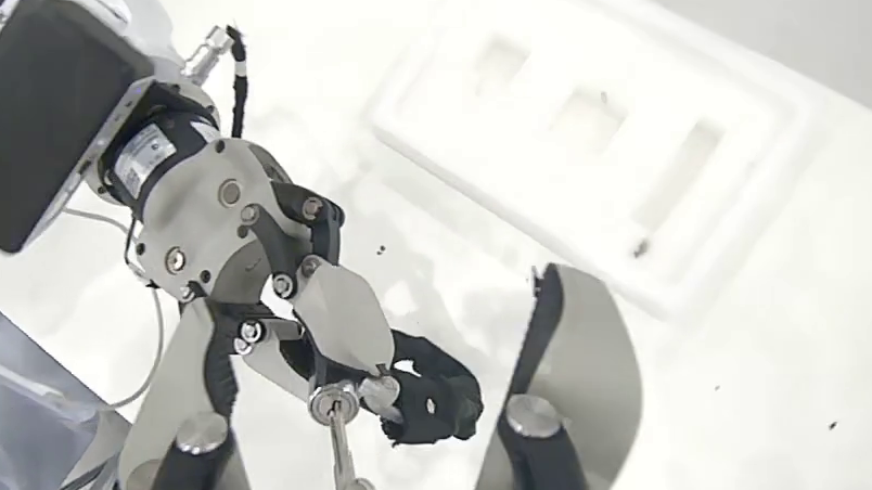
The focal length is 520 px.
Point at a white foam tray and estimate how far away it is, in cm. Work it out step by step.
Position in the image: (606, 125)
Edges: (526, 231), (664, 10)
Size in pixels = √((664 - 526)² + (231 - 10)²) = 261 px
Real size ≈ 21.6 cm
Depth = focal length · real size / size in pixels = 520 · 21.6 / 261 = 43.0 cm
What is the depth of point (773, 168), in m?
0.384
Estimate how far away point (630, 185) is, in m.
0.416
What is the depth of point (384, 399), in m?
0.208
